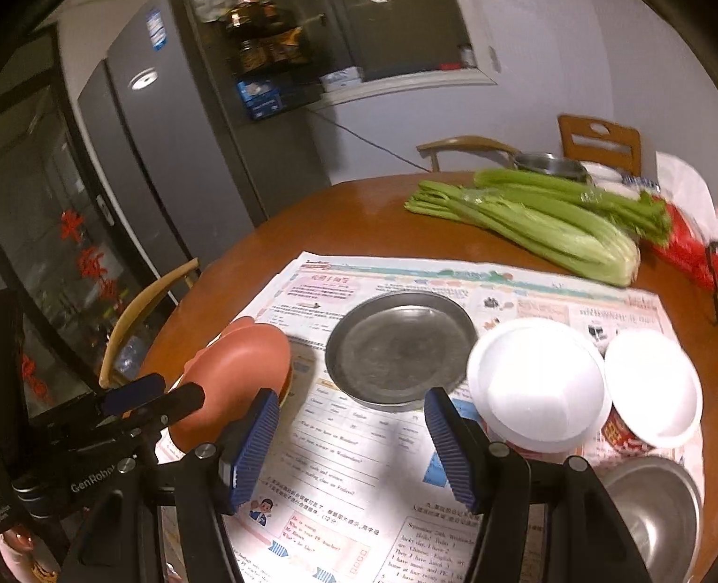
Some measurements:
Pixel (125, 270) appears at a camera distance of 52.9 inches.
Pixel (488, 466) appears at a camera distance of 2.5 inches.
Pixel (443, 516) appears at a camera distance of 5.6 inches.
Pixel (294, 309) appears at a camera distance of 14.3 inches.
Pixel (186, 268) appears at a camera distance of 30.0 inches.
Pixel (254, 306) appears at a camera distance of 15.4 inches.
